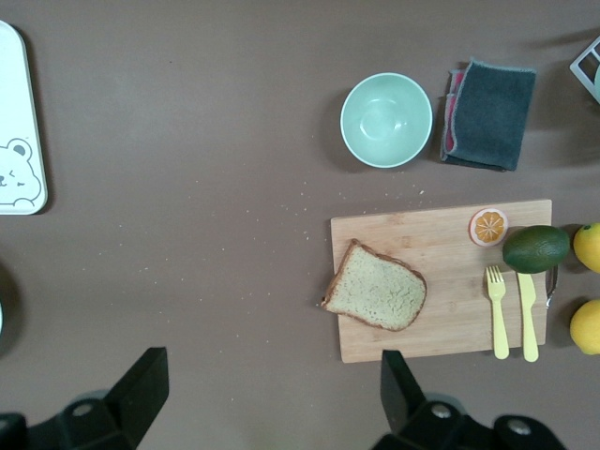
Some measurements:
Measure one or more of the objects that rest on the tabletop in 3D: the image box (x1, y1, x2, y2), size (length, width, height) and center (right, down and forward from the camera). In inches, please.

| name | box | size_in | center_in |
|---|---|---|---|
| folded teal cloth | [441, 60, 536, 171] | [5.6, 4.6, 1.7] | [10.3, -6.0, 19.7] |
| mint green bowl | [340, 73, 432, 168] | [4.6, 4.5, 2.1] | [4.5, -5.5, 19.7] |

